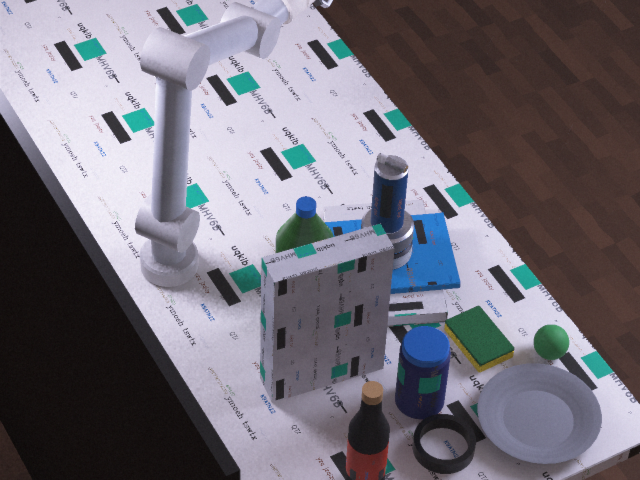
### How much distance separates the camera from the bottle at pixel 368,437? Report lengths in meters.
2.68

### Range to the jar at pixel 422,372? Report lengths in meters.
2.80

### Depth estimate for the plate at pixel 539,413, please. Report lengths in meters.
2.90

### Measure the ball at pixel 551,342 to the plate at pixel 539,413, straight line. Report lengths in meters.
0.12

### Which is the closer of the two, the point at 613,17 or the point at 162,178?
point at 162,178

